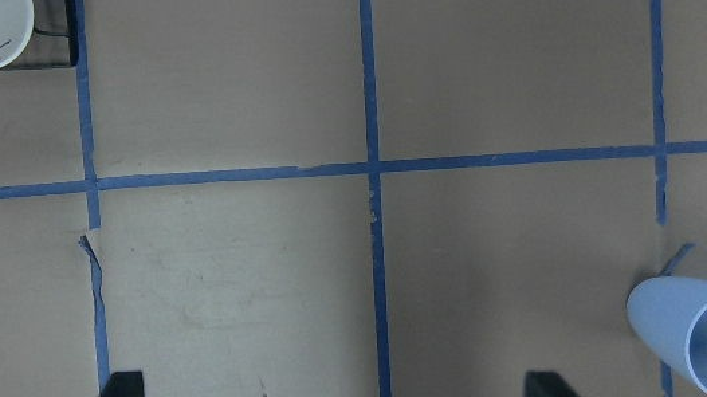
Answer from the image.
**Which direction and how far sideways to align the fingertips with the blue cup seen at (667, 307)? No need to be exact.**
For the blue cup seen at (667, 307): 11 in right.

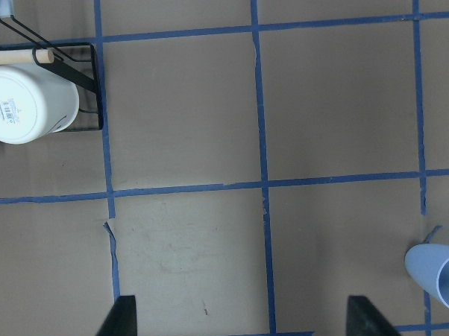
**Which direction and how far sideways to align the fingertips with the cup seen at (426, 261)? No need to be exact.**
For the cup seen at (426, 261): 11 in right.

